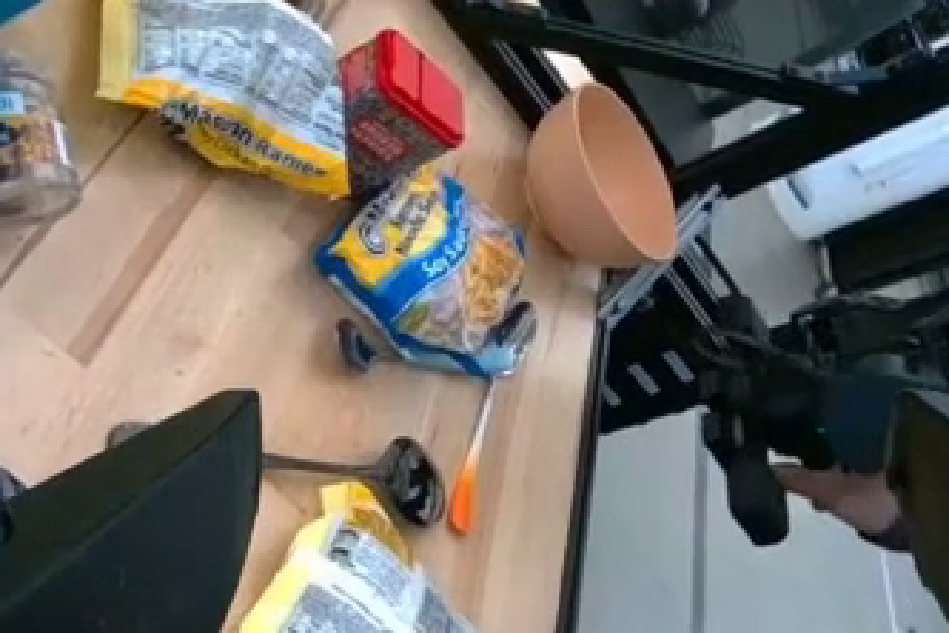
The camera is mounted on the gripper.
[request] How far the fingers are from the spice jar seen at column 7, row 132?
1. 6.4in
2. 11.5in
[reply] 2. 11.5in
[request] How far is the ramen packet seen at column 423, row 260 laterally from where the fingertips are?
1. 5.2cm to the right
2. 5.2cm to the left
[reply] 2. 5.2cm to the left
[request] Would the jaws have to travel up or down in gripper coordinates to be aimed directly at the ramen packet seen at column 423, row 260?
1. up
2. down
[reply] 2. down
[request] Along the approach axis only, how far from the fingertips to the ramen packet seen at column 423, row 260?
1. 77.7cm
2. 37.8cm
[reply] 2. 37.8cm
